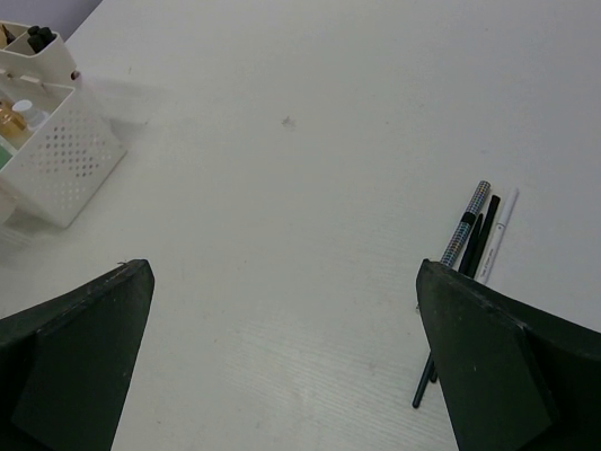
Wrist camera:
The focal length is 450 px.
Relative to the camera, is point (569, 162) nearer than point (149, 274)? No
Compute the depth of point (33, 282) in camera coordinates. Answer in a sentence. Seen from the camera, point (33, 282) lies at a depth of 44.9 cm.
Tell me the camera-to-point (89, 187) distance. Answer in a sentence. The camera is separated from point (89, 187) by 48.9 cm.
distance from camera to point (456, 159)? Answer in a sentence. In camera coordinates, point (456, 159) has a depth of 40.3 cm.
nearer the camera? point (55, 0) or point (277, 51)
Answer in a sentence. From the camera's viewpoint, the closer of point (55, 0) and point (277, 51) is point (277, 51).
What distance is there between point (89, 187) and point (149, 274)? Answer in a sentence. A string stretched from point (89, 187) to point (149, 274) would measure 39.3 cm.
